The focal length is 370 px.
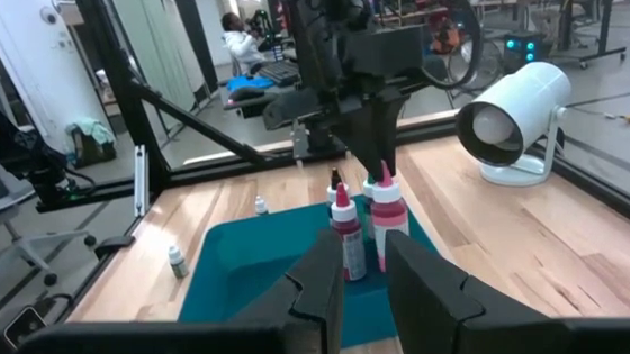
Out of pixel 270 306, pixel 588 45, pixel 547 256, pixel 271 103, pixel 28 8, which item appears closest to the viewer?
pixel 270 306

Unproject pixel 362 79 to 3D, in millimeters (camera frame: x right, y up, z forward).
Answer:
(43, 87, 325)

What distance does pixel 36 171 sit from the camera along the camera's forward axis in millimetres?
786

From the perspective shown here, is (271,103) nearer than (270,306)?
No

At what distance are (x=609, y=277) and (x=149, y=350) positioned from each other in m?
0.468

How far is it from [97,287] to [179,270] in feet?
0.432

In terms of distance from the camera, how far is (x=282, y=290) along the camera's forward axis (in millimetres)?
68

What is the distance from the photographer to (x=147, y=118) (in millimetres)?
754

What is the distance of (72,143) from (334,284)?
15.049ft

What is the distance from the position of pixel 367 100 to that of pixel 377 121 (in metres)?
0.025

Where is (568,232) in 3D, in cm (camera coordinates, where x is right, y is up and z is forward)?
(31.6, -6.9, 44.0)

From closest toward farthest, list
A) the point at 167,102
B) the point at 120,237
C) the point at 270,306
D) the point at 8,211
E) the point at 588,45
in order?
the point at 270,306 → the point at 120,237 → the point at 167,102 → the point at 8,211 → the point at 588,45

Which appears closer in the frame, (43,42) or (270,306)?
(270,306)

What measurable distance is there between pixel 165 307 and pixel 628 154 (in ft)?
9.398

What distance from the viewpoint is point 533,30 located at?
386.8cm

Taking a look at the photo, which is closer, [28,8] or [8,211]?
[8,211]

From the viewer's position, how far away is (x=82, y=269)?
2226mm

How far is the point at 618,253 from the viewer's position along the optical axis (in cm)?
39.2

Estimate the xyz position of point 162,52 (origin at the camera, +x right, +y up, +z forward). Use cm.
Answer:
(-175.6, 144.1, 426.5)

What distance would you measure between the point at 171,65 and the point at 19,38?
139.4 cm

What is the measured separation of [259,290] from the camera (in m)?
0.455

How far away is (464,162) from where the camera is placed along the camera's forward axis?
670 mm

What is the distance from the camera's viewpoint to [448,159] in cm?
69.3
